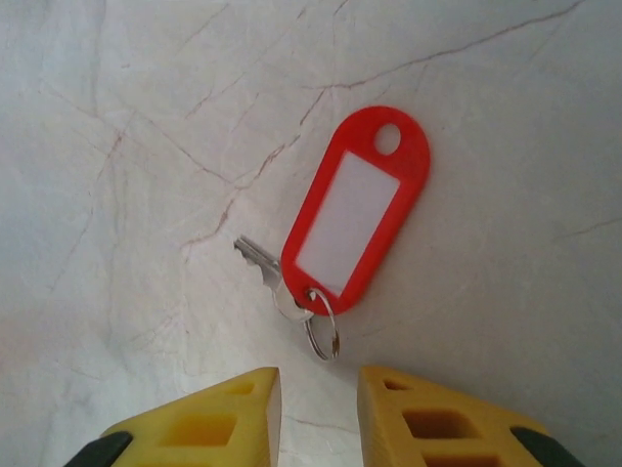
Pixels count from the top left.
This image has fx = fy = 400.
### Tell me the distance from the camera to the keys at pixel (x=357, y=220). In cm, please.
8.9 centimeters

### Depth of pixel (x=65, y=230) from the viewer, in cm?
17.0 centimeters

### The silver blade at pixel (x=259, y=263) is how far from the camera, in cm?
10.8 centimeters

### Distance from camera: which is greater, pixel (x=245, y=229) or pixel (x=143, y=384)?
pixel (x=143, y=384)

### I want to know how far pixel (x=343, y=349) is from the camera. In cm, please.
9.7 centimeters

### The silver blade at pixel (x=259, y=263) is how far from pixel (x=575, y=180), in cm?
7.3 centimeters

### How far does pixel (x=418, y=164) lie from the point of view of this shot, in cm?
7.7 centimeters

